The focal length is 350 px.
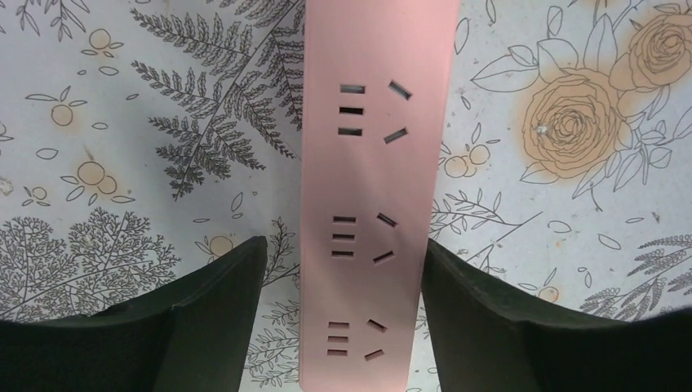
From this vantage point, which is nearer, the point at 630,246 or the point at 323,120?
the point at 323,120

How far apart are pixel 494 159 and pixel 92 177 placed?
165 mm

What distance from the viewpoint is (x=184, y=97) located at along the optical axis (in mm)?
135

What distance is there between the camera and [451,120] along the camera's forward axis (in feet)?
0.45

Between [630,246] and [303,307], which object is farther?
[630,246]

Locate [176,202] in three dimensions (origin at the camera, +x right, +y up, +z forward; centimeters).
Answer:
(-7.2, -0.1, 14.6)

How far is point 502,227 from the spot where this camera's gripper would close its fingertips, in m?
0.07

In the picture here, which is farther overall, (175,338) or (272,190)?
(272,190)

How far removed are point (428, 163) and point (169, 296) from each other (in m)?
0.08

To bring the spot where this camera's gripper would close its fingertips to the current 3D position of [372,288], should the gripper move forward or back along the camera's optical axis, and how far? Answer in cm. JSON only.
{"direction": "back", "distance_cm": 2.4}

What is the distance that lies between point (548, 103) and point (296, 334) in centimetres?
14.7

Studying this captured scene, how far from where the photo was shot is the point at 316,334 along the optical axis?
132 millimetres

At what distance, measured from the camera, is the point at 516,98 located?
0.14m

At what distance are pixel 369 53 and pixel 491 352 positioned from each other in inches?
3.25

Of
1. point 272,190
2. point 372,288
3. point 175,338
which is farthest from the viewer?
point 272,190

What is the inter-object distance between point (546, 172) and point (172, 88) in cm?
15.3

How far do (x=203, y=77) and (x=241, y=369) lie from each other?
106mm

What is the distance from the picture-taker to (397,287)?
0.412 feet

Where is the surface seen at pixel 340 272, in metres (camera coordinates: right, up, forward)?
(-0.003, -0.025, 0.123)

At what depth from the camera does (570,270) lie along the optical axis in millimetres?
157

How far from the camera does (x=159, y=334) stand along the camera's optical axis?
65mm

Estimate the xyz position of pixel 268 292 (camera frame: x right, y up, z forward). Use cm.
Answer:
(-3.6, -4.2, 15.9)

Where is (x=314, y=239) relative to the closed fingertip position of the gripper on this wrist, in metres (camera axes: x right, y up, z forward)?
(-0.009, 0.005, -0.030)

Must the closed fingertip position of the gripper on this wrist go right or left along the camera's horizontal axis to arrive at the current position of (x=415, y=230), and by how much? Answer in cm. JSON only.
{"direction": "right", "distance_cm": 2.5}

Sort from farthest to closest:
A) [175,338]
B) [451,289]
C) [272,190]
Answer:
[272,190]
[451,289]
[175,338]

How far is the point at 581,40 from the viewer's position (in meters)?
0.13

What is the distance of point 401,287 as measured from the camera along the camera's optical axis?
0.12 metres
